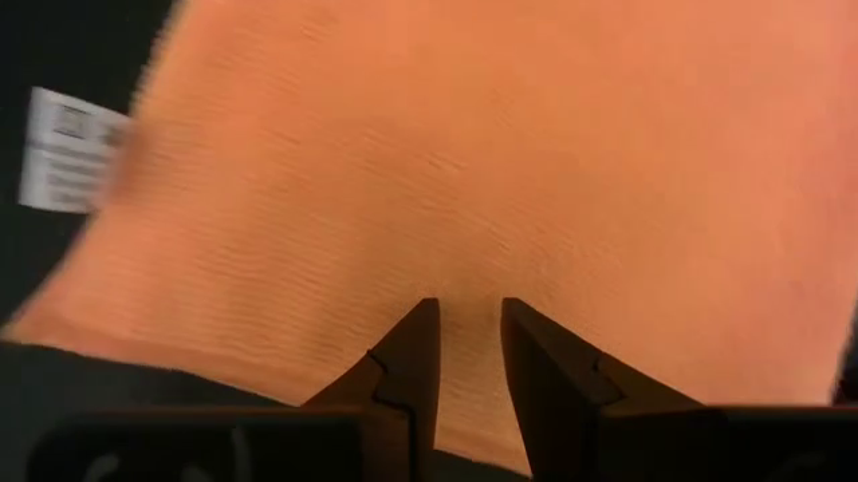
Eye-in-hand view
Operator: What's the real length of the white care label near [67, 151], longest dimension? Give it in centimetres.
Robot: 2.8
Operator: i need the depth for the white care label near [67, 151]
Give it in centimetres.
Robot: 10.4
